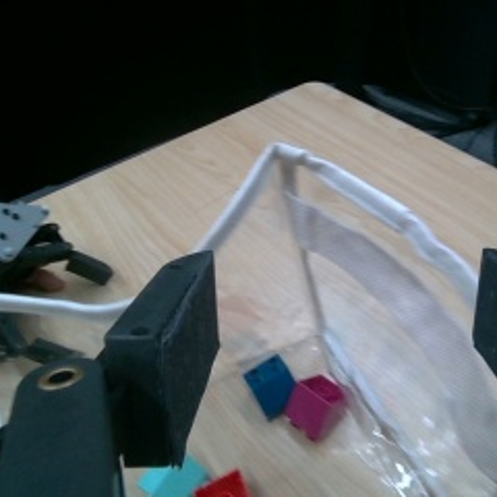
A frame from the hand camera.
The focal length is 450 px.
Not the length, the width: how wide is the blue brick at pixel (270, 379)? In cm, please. 2.9 centimetres
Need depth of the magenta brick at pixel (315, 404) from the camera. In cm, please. 31.0 centimetres
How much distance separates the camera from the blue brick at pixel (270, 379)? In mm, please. 325 millimetres
